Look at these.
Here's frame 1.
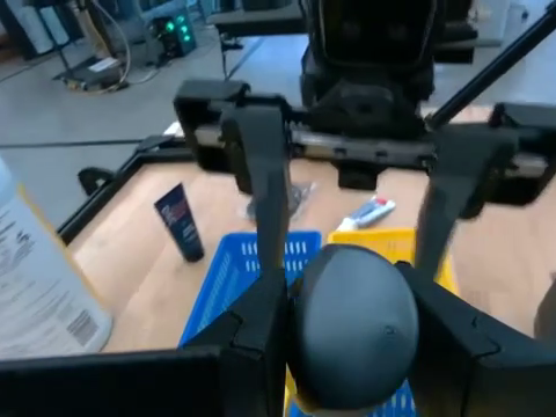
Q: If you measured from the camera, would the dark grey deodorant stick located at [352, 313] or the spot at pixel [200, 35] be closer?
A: the dark grey deodorant stick located at [352, 313]
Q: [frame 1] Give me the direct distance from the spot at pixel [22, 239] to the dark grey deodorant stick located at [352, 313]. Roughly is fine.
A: about 34 centimeters
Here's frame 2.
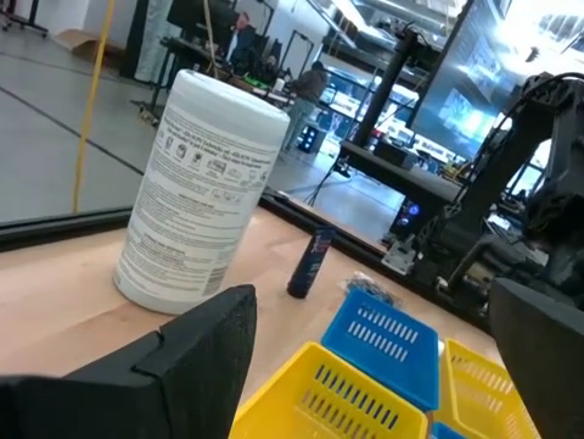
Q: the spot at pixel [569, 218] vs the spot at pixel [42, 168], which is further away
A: the spot at pixel [42, 168]
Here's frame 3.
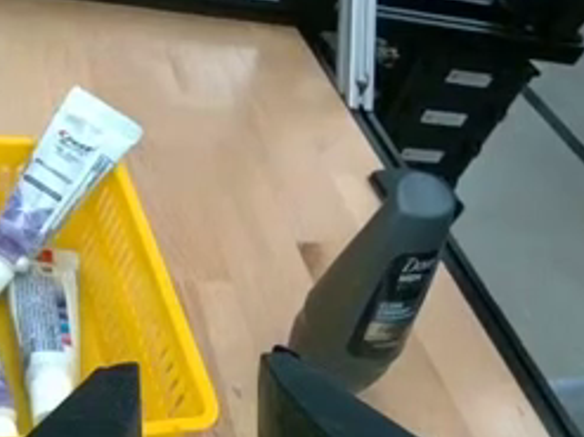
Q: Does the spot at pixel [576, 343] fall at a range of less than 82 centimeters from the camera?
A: nope
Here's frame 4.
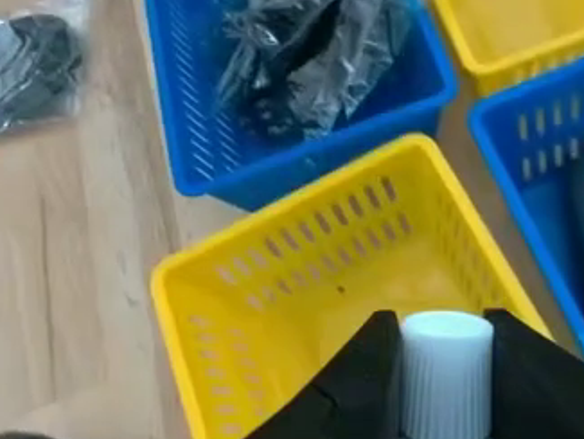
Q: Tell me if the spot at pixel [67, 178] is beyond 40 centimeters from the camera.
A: nope
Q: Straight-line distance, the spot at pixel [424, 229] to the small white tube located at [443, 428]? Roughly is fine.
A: about 16 centimeters
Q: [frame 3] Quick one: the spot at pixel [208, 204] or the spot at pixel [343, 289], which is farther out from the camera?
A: the spot at pixel [208, 204]
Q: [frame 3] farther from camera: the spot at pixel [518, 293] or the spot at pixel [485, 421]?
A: the spot at pixel [518, 293]
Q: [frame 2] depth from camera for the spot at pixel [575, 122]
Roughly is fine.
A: about 41 centimeters
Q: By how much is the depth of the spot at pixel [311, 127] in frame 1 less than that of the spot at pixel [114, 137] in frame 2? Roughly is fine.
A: 348 centimeters
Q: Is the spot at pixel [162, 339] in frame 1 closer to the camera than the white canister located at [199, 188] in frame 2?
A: nope
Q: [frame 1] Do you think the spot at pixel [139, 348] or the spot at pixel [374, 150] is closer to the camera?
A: the spot at pixel [374, 150]
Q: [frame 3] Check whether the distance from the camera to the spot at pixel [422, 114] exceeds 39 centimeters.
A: yep
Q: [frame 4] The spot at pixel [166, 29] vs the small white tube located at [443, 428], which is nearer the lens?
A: the small white tube located at [443, 428]
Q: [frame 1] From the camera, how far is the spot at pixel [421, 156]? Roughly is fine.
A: about 18 centimeters
